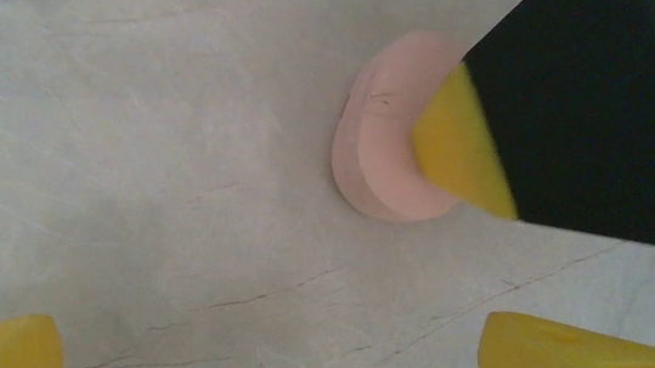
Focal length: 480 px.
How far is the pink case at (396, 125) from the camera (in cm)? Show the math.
Actual size ≈ 5.5 cm
Opposite edges: (393, 221), (400, 38)
Size in the image = √((400 - 393)² + (221 - 38)²) = 183 px
Distance = focal length · actual size / size in the image = 480 · 5.5 / 183 = 14.4 cm
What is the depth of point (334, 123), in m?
0.160
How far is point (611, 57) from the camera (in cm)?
8.0
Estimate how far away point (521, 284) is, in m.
0.173
